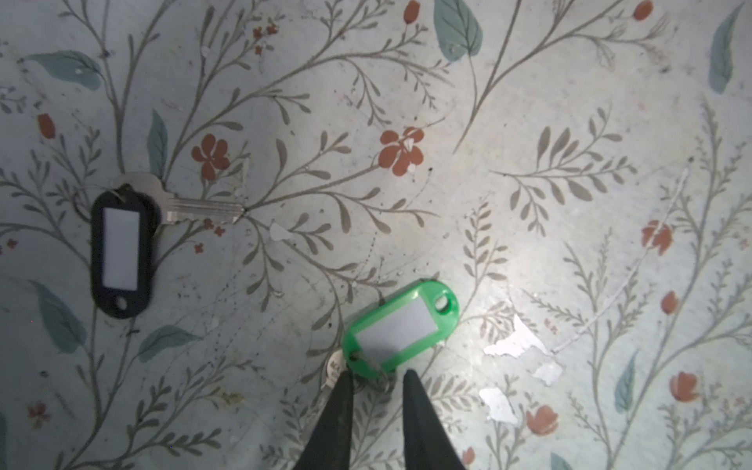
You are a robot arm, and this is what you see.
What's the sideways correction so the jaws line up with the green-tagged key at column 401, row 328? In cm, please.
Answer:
Close to 1.1 centimetres right.
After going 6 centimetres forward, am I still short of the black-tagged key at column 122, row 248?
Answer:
No.
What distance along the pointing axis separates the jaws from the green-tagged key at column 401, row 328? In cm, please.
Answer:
About 1.6 centimetres, forward only.
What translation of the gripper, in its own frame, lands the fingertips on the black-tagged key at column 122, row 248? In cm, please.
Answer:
It's 9.9 centimetres left, 3.7 centimetres up and 3.1 centimetres forward.
